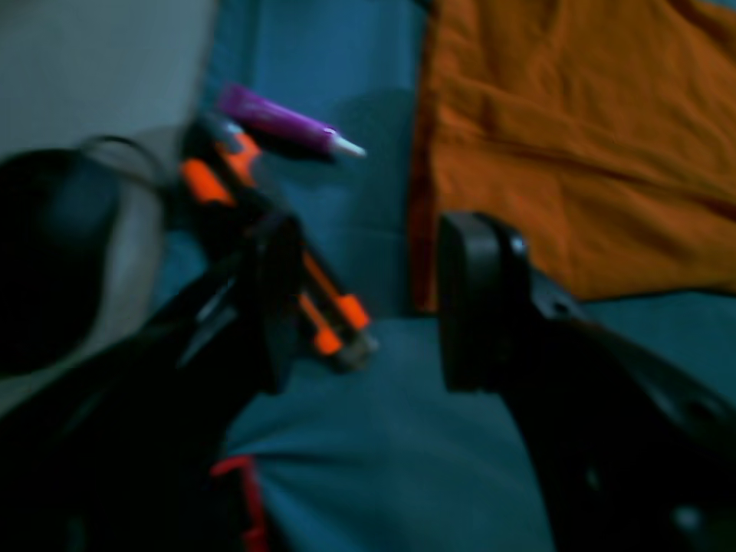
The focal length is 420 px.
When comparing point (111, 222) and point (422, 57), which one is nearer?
point (111, 222)

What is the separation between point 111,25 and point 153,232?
0.418ft

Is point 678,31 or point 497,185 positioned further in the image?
point 678,31

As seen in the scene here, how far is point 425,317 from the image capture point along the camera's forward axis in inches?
9.46

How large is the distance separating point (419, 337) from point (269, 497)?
0.113 meters

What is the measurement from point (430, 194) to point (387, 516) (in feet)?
0.595

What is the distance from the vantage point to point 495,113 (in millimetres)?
254

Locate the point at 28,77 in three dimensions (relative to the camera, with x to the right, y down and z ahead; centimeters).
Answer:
(-18.4, -10.8, 23.0)

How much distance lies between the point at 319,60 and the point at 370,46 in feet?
0.117

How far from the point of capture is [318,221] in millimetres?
239

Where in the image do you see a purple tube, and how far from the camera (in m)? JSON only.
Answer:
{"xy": [284, 123], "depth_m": 0.233}

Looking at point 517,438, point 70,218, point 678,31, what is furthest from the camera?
point 678,31

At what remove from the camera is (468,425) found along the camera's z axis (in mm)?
233

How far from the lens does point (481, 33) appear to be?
27.9 centimetres

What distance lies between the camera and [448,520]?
22.1cm

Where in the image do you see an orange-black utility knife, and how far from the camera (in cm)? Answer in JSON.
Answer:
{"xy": [314, 299], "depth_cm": 22.1}

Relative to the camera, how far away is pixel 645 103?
0.943ft

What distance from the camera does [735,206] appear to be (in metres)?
0.271

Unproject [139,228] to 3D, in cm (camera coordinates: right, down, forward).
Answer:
(-11.9, -2.5, 22.3)
